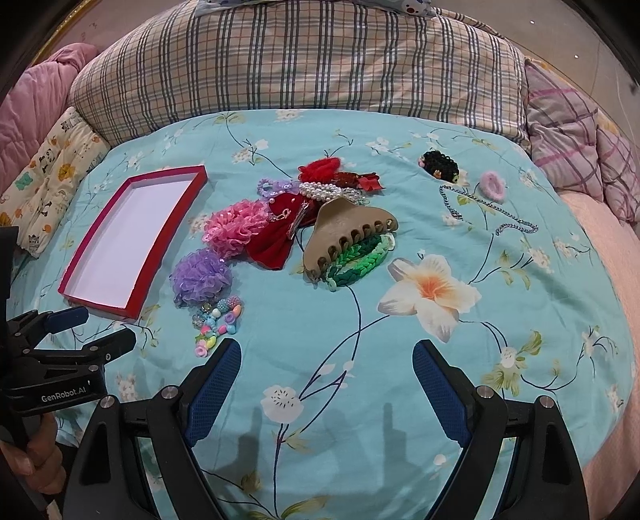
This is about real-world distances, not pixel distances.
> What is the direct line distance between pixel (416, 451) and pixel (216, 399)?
roughly 0.14 meters
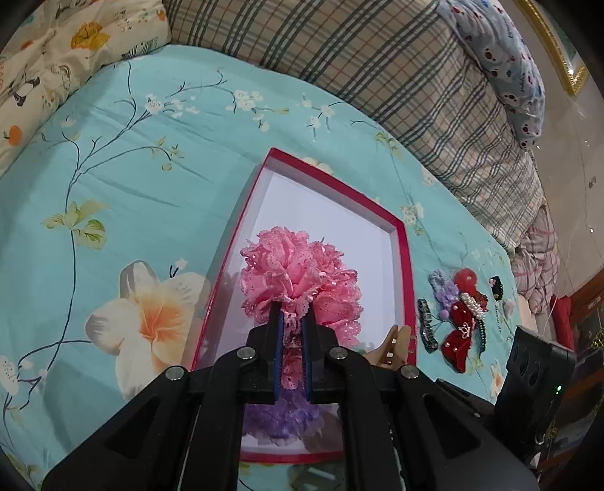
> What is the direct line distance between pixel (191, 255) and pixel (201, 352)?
roughly 0.08 meters
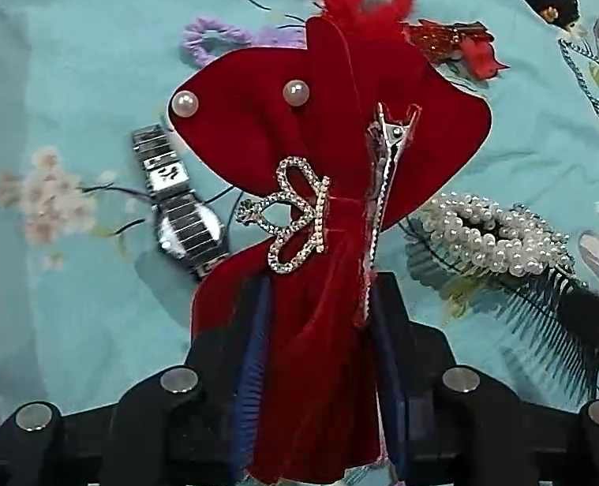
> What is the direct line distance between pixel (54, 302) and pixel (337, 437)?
roughly 0.13 meters
